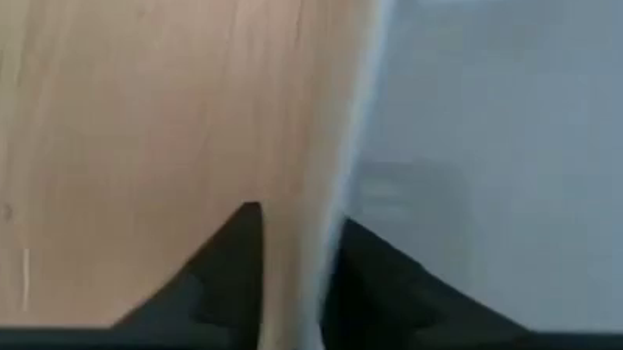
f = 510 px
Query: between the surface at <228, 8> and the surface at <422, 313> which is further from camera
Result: the surface at <228, 8>
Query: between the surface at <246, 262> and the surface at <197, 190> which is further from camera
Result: the surface at <197, 190>
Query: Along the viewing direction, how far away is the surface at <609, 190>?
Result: ~4.9 in
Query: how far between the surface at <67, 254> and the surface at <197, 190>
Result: ~1.3 in
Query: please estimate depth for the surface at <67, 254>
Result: ~4.2 in
